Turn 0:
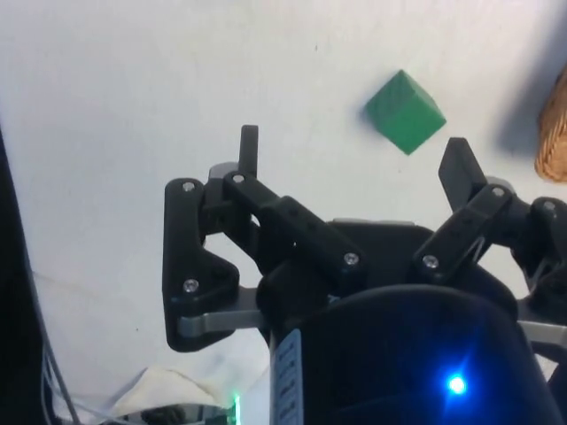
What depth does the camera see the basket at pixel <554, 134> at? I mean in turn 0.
52.0 centimeters.
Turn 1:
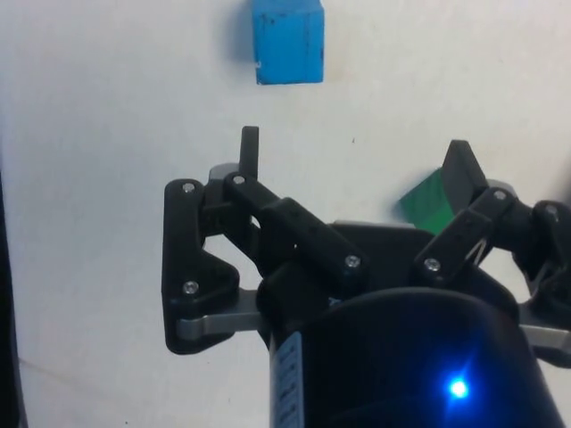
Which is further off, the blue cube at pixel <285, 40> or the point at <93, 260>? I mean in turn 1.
The point at <93, 260> is deeper.
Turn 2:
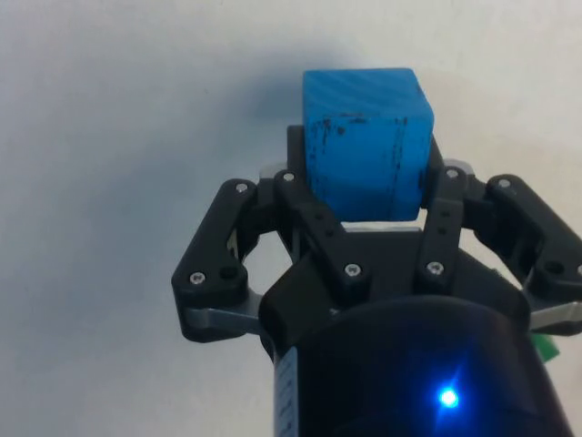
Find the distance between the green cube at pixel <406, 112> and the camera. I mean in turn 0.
Roughly 50.4 centimeters.
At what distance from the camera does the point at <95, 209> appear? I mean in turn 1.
Somewhere near 49.9 centimeters.
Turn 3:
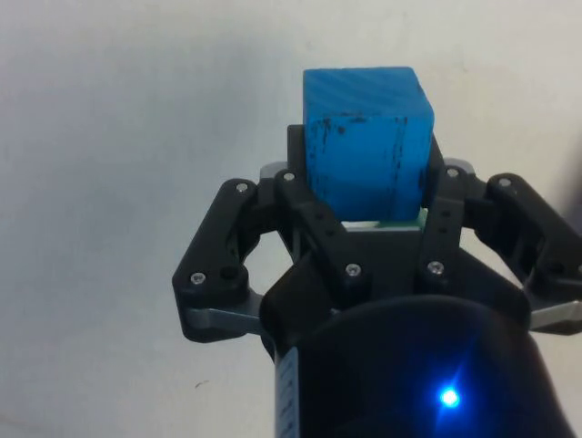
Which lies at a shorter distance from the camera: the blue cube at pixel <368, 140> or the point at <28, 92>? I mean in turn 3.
The blue cube at pixel <368, 140> is closest.
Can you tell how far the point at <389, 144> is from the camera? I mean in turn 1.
It's roughly 48.4 centimeters from the lens.
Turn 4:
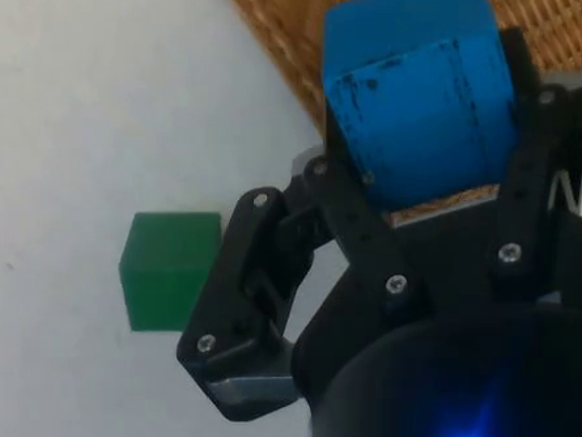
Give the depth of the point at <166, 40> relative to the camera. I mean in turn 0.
Depth: 48.9 centimeters.
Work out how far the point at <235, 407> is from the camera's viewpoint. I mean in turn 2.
The camera is 45.8 centimeters from the point at <235, 407>.
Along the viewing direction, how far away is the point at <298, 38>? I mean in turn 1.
About 37.2 centimeters from the camera.
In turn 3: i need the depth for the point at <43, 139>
Depth: 38.1 centimeters.
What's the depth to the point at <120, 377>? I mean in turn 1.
Its depth is about 62.8 centimeters.
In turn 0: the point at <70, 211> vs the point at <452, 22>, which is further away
The point at <70, 211> lies farther out.
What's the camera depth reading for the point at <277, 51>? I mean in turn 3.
It's about 36.2 centimeters away.
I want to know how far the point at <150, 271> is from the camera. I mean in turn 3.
It's roughly 45.5 centimeters from the lens.
